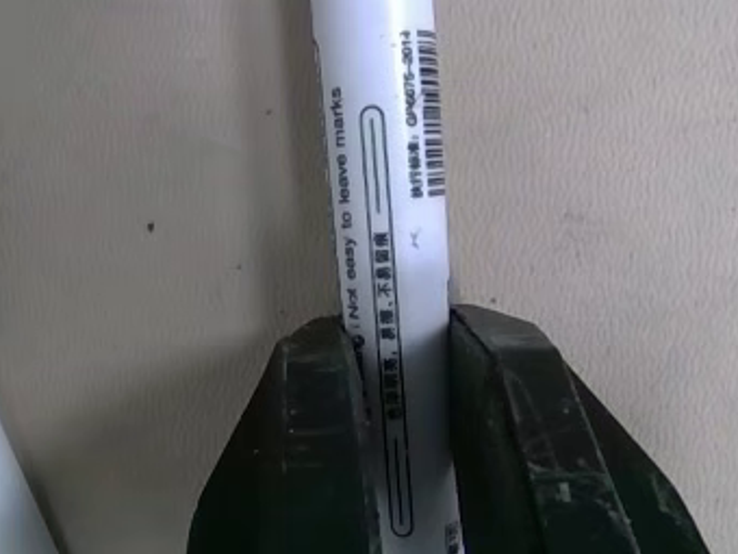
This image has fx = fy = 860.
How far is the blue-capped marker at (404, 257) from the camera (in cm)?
9.6
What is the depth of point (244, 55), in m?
0.11
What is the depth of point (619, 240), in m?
0.10
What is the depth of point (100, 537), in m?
0.11
